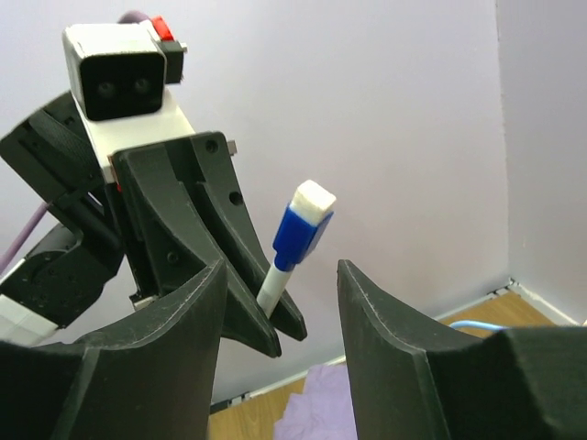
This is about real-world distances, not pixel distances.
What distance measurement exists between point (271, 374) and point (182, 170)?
708mm

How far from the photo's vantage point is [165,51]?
0.605ft

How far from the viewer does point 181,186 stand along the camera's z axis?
0.186 meters

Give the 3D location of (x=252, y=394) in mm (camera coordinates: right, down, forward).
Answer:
(-94, 375, 777)

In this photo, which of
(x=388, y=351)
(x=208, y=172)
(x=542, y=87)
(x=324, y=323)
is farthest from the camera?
(x=324, y=323)

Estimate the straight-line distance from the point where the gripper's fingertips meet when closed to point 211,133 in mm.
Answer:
97

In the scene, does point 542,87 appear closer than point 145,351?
No

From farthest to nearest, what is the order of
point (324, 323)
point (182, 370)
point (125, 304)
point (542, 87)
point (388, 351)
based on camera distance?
point (324, 323) → point (125, 304) → point (542, 87) → point (182, 370) → point (388, 351)

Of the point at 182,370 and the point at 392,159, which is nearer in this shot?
the point at 182,370

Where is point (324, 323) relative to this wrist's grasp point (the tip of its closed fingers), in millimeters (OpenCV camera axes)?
(67, 198, 627)

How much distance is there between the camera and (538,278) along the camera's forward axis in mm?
751

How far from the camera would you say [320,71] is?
0.569 m

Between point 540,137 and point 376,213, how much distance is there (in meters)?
0.307

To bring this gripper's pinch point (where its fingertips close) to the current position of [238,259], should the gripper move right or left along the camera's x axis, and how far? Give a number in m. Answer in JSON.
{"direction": "left", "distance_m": 0.023}

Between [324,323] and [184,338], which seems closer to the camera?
[184,338]

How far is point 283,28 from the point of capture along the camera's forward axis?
53.2cm

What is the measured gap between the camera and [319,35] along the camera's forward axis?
1.793ft

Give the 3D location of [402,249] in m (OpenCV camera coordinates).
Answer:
(0.219, 0.057, 0.743)

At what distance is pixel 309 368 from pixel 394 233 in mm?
365

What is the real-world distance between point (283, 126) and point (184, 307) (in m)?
0.527

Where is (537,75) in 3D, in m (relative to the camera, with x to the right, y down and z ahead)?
(0.387, -0.235, 0.572)

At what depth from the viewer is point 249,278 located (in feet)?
0.589

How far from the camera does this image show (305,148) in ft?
2.016

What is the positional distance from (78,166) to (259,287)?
0.158 meters

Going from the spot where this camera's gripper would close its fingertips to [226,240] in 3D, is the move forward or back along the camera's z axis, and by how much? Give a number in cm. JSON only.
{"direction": "forward", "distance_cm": 4.0}

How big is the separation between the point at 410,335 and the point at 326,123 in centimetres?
56.6

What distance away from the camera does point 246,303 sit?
0.161m
